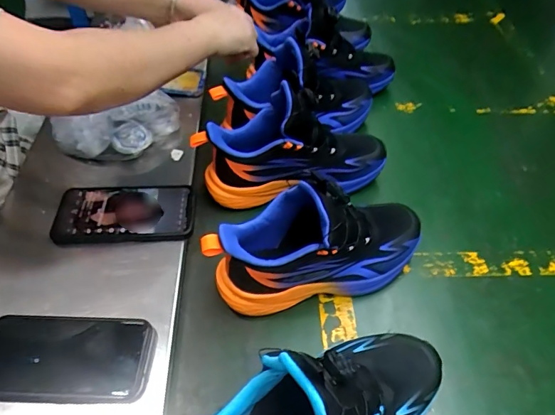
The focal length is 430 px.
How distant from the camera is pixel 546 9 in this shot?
1.22 meters

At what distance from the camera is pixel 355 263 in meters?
0.46

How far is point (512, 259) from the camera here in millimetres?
529

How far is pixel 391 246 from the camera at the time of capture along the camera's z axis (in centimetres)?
47.9

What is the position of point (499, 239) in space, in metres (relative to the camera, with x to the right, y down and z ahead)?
(0.285, 0.041, 0.548)

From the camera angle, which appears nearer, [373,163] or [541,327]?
[541,327]

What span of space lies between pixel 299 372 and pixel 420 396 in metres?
0.16

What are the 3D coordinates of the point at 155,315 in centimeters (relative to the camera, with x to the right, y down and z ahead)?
(-12.7, 11.3, 44.5)

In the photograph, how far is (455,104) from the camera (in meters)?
0.72

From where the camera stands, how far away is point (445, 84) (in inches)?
29.54

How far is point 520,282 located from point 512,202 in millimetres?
129

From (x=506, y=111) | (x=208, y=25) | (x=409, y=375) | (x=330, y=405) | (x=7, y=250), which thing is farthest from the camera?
(x=506, y=111)

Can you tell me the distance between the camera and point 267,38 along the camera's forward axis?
0.69m

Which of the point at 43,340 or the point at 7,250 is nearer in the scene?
the point at 43,340

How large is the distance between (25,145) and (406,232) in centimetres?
61.9

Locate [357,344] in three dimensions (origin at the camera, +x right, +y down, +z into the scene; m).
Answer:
(0.076, 0.131, 0.407)

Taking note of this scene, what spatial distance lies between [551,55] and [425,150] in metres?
0.85

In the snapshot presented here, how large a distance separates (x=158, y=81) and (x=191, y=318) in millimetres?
268

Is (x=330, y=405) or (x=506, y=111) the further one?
(x=506, y=111)

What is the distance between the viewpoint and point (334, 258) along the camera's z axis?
437 mm

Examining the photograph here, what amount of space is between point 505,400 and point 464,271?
0.15 meters

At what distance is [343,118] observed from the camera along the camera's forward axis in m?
0.64

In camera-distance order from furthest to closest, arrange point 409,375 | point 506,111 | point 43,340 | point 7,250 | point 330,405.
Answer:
point 506,111 → point 7,250 → point 43,340 → point 409,375 → point 330,405
